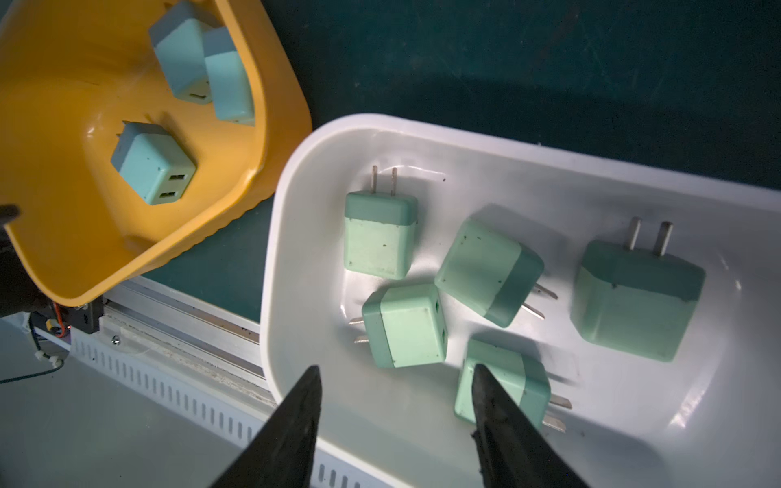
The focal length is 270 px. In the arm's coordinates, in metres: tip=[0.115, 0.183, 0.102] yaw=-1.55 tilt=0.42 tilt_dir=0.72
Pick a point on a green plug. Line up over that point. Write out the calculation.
Green plug: at (638, 288)
Spot straight below the gripper: (424, 306)
Gap right in the image: about 0.101 m
Gap up in the image: about 0.021 m
Image right, in the arm's axes = (cos(yaw), sin(yaw)) = (cos(-1.55), sin(-1.55)) = (0.021, -1.000)
Image up, in the arm's axes = (-sin(yaw), cos(yaw)) = (1.000, 0.021)
Move = gap right * image right + gap up * image up = 0.101 * (0.021, -1.000) + 0.021 * (1.000, 0.021) = (0.023, -0.101) m
Target = tip + move = (0.115, 0.183) + (0.023, -0.101) = (0.138, 0.082) m
Length of the move = sqrt(0.023^2 + (-0.101)^2) = 0.104 m
Lined up before the move (within 0.02 m)? 0.104 >= 0.02, so no
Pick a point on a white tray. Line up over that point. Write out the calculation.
White tray: at (679, 422)
Spot straight below the gripper: (424, 306)
Gap right in the image: about 0.142 m
Gap up in the image: about -0.058 m
Image right, in the arm's axes = (cos(yaw), sin(yaw)) = (cos(-1.55), sin(-1.55)) = (0.021, -1.000)
Image up, in the arm's axes = (-sin(yaw), cos(yaw)) = (1.000, 0.021)
Move = gap right * image right + gap up * image up = 0.142 * (0.021, -1.000) + (-0.058) * (1.000, 0.021) = (-0.055, -0.143) m
Target = tip + move = (0.115, 0.183) + (-0.055, -0.143) = (0.060, 0.040) m
Length of the move = sqrt((-0.055)^2 + (-0.143)^2) = 0.153 m
Lined up before the move (within 0.02 m)? 0.153 >= 0.02, so no
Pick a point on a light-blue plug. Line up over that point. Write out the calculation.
Light-blue plug: at (229, 82)
Spot straight below the gripper: (424, 306)
Gap right in the image: about -0.115 m
Gap up in the image: about 0.121 m
Image right, in the arm's axes = (cos(yaw), sin(yaw)) = (cos(-1.55), sin(-1.55)) = (0.021, -1.000)
Image up, in the arm's axes = (-sin(yaw), cos(yaw)) = (1.000, 0.021)
Move = gap right * image right + gap up * image up = -0.115 * (0.021, -1.000) + 0.121 * (1.000, 0.021) = (0.119, 0.118) m
Target = tip + move = (0.115, 0.183) + (0.119, 0.118) = (0.234, 0.301) m
Length of the move = sqrt(0.119^2 + 0.118^2) = 0.168 m
Lined up before the move (within 0.02 m)? 0.168 >= 0.02, so no
